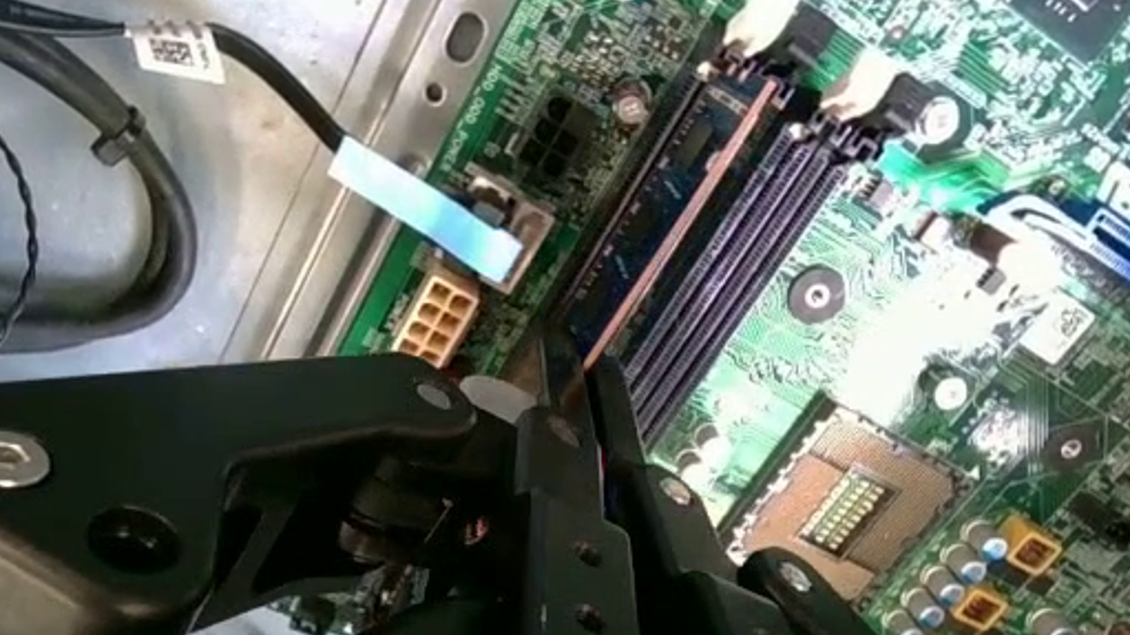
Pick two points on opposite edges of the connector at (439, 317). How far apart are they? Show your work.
Real size: about 1.2 cm
Edges: (410, 303), (466, 331)
Size in the image = sqrt((466 - 410)^2 + (331 - 303)^2) = 63 px
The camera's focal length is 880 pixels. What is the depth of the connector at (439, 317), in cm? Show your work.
Distance from the camera = focal length * real size / size in the image = 880 * 1.2 / 63 = 16.8 cm
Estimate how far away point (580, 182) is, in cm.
16.6
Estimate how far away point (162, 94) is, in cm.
16.7
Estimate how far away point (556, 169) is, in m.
0.155
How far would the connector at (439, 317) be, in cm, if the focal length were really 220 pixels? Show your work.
Distance from the camera = focal length * real size / size in the image = 220 * 1.2 / 63 = 4.2 cm
